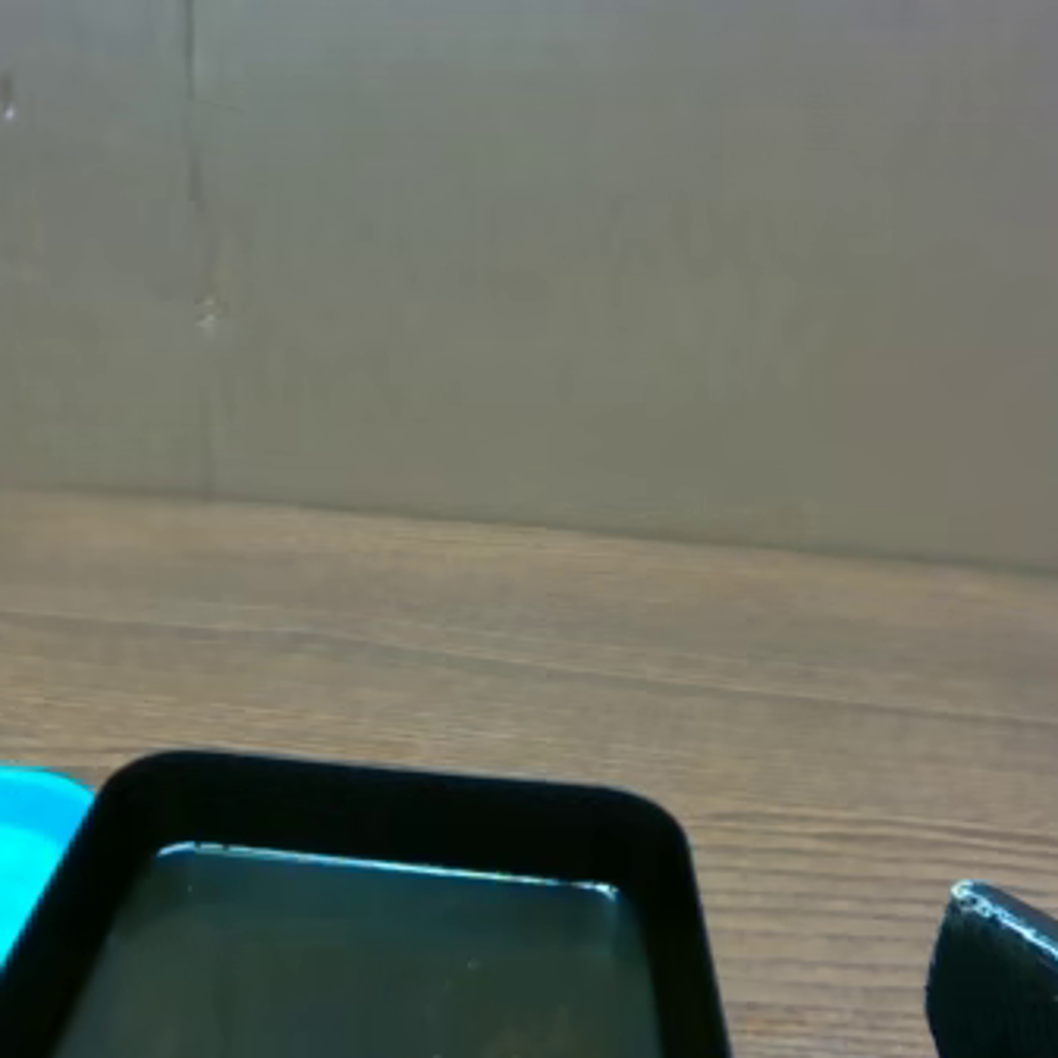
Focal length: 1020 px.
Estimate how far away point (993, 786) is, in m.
0.423
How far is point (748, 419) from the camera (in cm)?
59.6
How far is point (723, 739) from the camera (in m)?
0.444
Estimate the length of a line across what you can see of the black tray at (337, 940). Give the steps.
Real span ≈ 19.0 cm
Edges: (20, 941), (704, 941)
Span in the image = 704 − 20 = 684 px
